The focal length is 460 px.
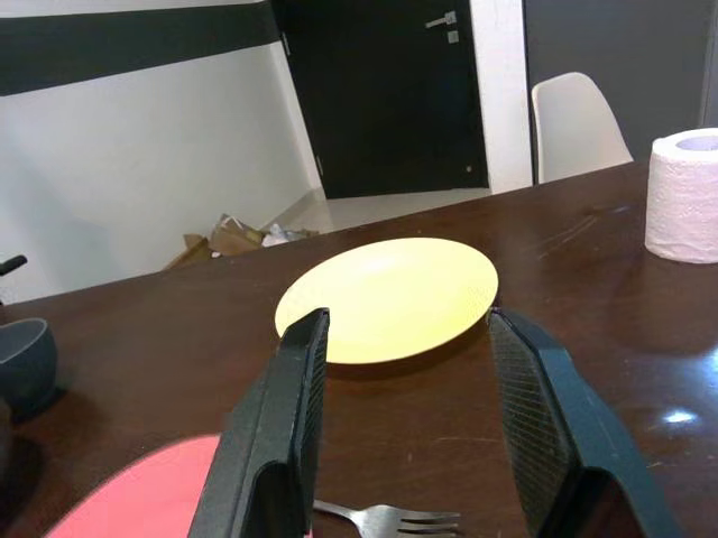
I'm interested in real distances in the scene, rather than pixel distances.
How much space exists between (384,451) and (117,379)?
0.29 meters

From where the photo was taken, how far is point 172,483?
0.27 metres

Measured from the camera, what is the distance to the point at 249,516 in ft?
0.20

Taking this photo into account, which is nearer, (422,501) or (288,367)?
(288,367)

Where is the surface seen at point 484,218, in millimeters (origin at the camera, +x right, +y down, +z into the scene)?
(153, -51, 563)

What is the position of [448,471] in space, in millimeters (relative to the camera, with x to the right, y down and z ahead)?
(50, 121, 255)

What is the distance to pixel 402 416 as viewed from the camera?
0.987 feet

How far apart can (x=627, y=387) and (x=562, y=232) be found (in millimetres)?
235

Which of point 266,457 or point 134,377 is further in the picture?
point 134,377

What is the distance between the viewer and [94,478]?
31.8cm

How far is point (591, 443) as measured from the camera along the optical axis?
67 mm

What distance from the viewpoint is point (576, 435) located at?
0.07 meters

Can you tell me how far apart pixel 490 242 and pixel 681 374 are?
0.25m

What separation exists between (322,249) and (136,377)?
0.27 metres

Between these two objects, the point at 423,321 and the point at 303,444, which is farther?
the point at 423,321

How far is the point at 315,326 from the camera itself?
0.10 meters

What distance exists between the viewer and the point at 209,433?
13.04 inches

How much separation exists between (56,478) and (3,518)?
0.03m

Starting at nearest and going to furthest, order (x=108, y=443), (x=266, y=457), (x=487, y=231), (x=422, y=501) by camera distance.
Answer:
1. (x=266, y=457)
2. (x=422, y=501)
3. (x=108, y=443)
4. (x=487, y=231)

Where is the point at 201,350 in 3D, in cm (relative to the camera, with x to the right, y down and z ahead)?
(-15.6, 9.0, 44.2)

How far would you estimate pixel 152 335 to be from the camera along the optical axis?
0.49 metres

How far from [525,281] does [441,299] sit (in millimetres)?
78

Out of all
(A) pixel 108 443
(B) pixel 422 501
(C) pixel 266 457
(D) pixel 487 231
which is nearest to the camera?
(C) pixel 266 457
